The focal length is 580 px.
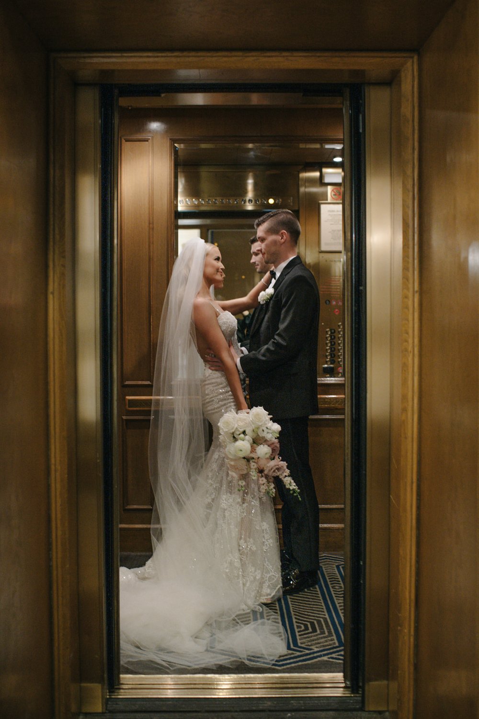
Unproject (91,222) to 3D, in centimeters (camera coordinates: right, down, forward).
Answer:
(-55, -50, 213)

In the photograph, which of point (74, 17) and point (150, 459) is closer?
point (74, 17)

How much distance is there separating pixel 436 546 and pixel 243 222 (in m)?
3.04

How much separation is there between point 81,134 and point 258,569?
89.3 inches

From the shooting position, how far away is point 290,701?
2.21 m

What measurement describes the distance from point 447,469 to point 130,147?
2873mm

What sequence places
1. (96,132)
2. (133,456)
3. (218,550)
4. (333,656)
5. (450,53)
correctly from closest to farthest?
1. (450,53)
2. (96,132)
3. (333,656)
4. (218,550)
5. (133,456)

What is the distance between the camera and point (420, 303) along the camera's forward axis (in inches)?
78.1

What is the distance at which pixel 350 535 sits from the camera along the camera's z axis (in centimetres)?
224

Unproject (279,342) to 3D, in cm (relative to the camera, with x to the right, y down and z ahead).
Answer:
(23, -9, 326)

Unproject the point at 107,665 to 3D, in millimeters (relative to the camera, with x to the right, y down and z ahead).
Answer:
(-507, 1174, 2225)

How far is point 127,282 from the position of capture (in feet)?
12.1

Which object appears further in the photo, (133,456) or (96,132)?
(133,456)

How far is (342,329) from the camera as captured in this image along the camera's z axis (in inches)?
157

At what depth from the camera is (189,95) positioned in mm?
2316

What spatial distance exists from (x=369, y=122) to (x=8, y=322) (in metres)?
1.46

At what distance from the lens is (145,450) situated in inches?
149

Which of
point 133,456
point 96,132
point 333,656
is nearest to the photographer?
point 96,132

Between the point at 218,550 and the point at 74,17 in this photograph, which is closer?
the point at 74,17

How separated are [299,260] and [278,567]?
5.75 feet

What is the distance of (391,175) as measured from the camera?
2121 millimetres

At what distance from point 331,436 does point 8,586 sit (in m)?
2.54

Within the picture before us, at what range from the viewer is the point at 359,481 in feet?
7.27
